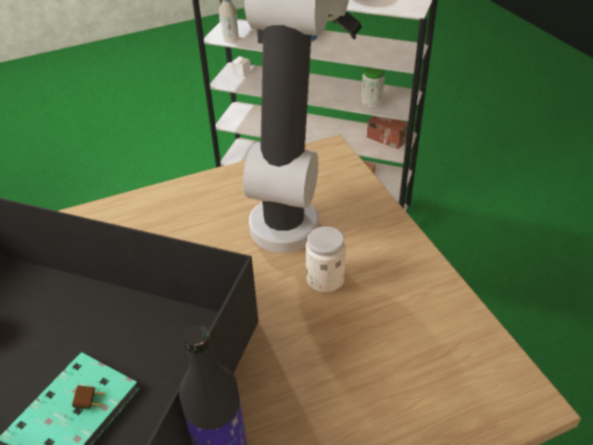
How wide should I open the fingers to get around the jar? (Unit: m) Round it. -> 0.07
Can you see whether the bottle or the jar is farther from the camera? -> jar
Tell me how far it is between the bottle at <209, 395> and the jar at <325, 259>. (Unit: m) Round it. -> 0.40
I'd like the real length of the jar, please. (Unit: m) Round it. -> 0.12
How far from the camera would you say the plug is? (Unit: m) Round it. -> 0.97
